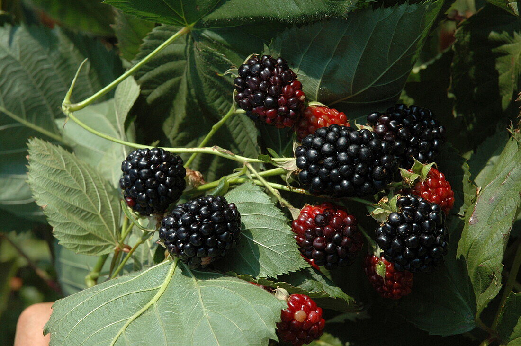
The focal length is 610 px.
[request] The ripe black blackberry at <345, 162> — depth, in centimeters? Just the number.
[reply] 16.9
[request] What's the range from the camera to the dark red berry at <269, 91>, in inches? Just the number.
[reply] 7.2
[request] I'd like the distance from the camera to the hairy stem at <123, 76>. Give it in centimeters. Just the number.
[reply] 20.3
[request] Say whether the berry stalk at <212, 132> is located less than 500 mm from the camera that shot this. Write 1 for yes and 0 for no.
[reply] 1
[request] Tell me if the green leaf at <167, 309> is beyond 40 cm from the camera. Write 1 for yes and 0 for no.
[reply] 0
